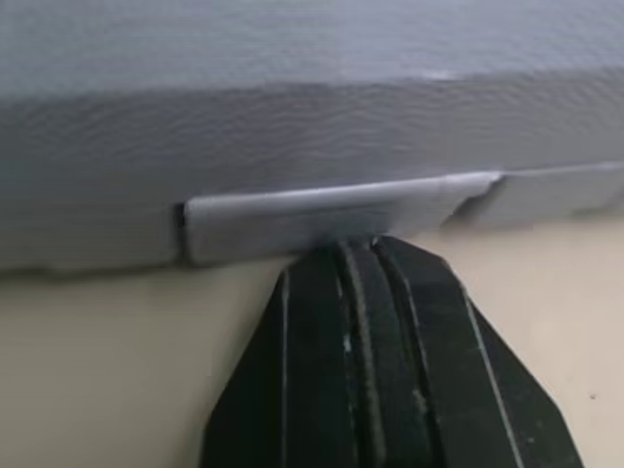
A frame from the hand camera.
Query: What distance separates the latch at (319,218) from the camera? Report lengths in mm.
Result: 82 mm
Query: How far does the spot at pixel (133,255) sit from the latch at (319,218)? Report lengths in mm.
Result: 24 mm
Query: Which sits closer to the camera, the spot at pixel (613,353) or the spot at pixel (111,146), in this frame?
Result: the spot at pixel (111,146)
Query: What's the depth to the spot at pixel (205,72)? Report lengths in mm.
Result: 61 mm
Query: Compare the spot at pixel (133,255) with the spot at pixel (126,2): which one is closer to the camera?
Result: the spot at pixel (126,2)
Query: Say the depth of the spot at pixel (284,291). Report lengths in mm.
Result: 76 mm
